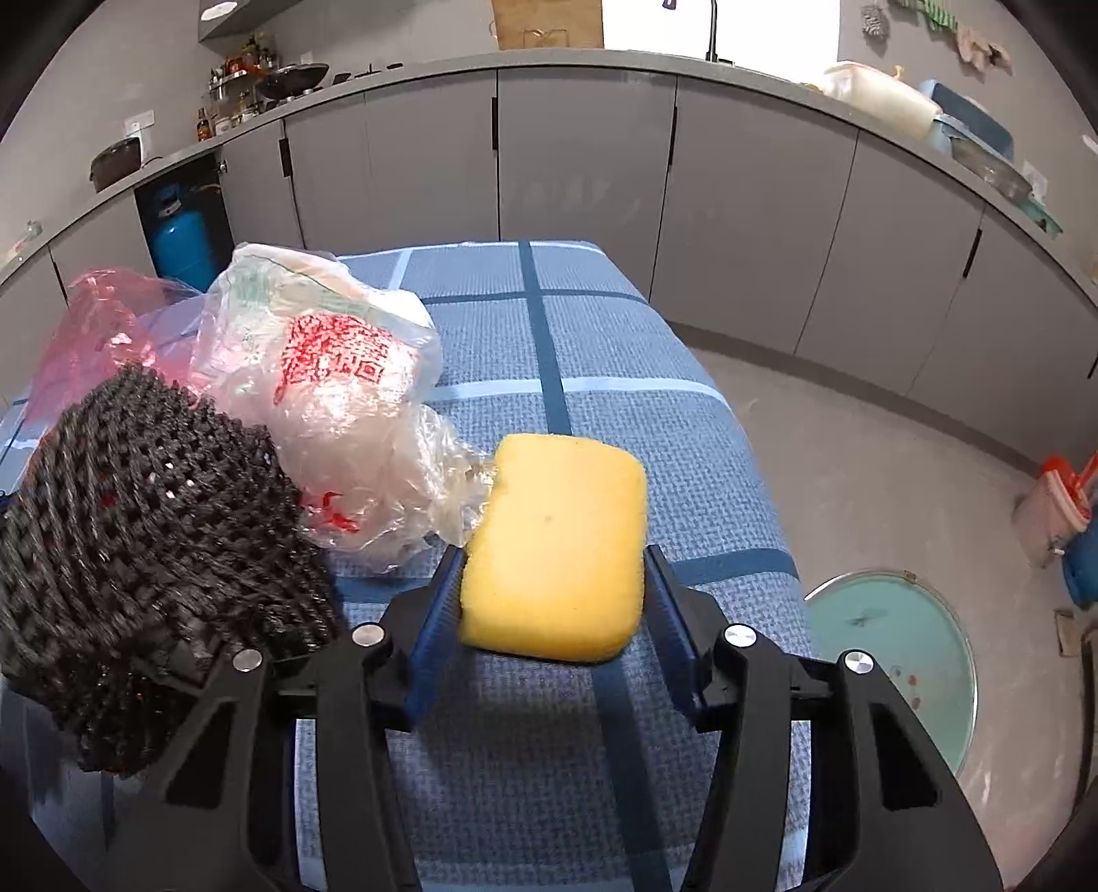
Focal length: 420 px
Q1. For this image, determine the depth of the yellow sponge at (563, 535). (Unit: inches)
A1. approx. 4.6 in

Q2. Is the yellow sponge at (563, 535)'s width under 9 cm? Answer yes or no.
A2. yes

